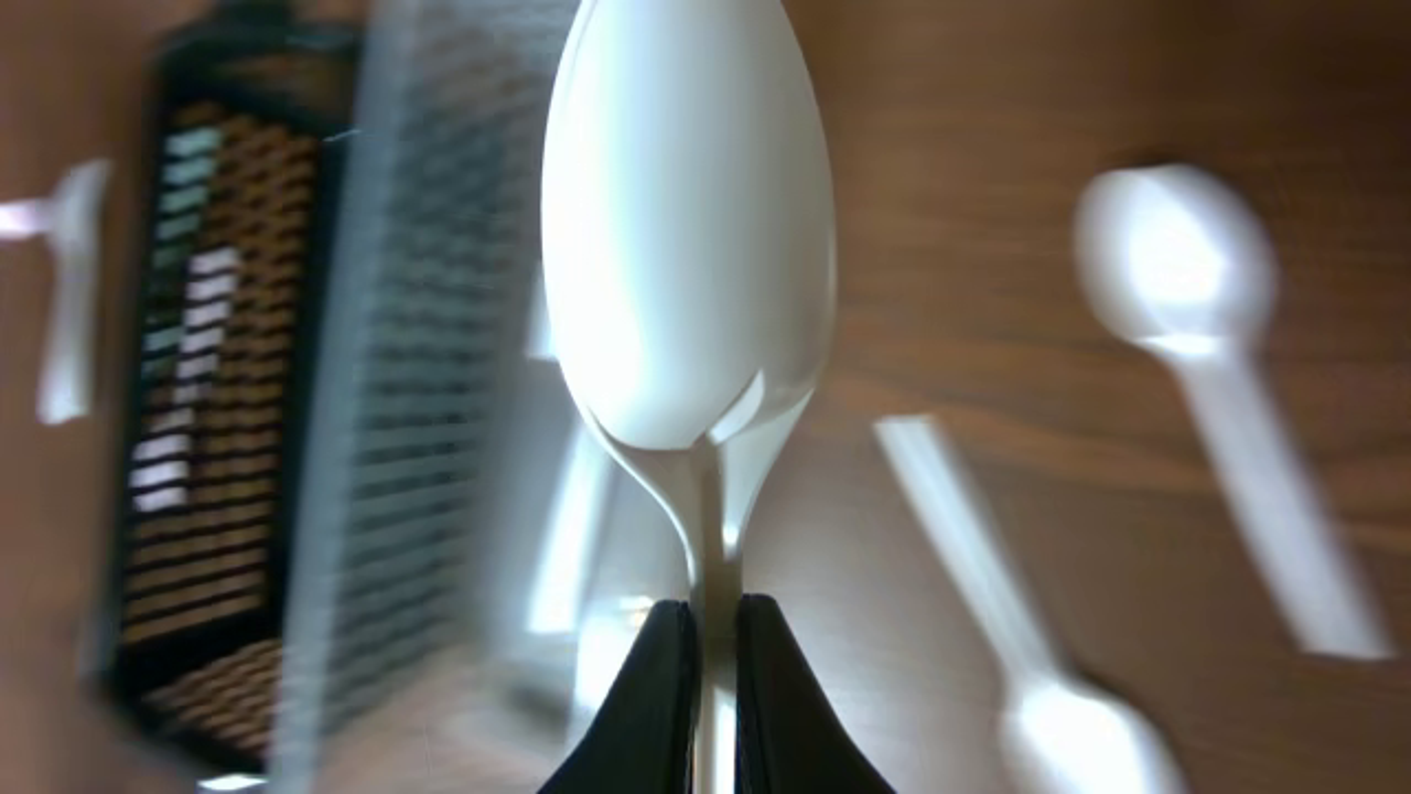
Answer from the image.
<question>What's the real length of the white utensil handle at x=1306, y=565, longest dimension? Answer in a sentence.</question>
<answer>It comes to about 10.3 centimetres.</answer>
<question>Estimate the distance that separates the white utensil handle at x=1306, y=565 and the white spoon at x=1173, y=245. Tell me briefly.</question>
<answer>Straight line: 11.1 centimetres.</answer>
